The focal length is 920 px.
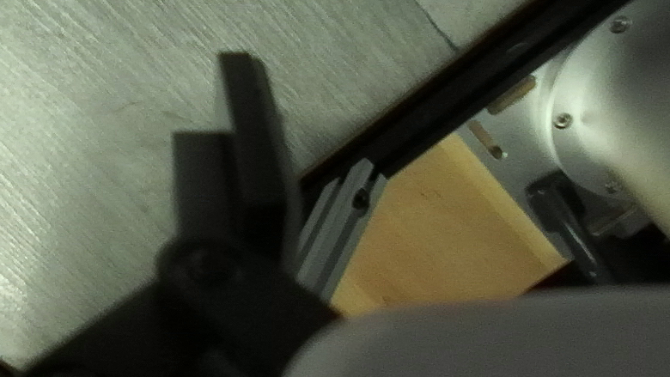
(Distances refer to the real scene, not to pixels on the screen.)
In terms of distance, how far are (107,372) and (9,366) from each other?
18.35 inches

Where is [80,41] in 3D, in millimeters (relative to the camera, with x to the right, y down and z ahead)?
(-122, -70, 432)

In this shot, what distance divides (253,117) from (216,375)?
1.51 inches

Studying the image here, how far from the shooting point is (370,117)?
49.6 cm

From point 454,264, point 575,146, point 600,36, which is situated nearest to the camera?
point 600,36

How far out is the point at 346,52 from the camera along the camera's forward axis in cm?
47.2

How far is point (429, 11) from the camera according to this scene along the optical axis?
471 millimetres

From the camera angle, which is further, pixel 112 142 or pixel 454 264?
pixel 454 264

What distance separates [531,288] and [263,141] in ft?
1.588

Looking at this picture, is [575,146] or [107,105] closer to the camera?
[107,105]

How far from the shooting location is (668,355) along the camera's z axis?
8.7 centimetres

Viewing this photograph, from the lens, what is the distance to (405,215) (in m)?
0.540

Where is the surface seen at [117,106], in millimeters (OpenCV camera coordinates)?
(-109, -41, 455)

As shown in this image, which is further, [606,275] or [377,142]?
[606,275]

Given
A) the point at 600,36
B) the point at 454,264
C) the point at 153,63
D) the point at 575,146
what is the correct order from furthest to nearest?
the point at 454,264 > the point at 575,146 > the point at 600,36 > the point at 153,63

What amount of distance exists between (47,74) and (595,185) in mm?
302

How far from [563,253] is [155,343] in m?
0.488

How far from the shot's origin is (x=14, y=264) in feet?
1.614

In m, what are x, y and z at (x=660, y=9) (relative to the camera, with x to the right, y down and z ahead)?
(0.154, -0.088, 0.482)

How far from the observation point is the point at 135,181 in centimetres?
48.2

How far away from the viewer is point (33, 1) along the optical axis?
1.361 ft

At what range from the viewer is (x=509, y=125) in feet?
1.692

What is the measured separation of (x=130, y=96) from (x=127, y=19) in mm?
42
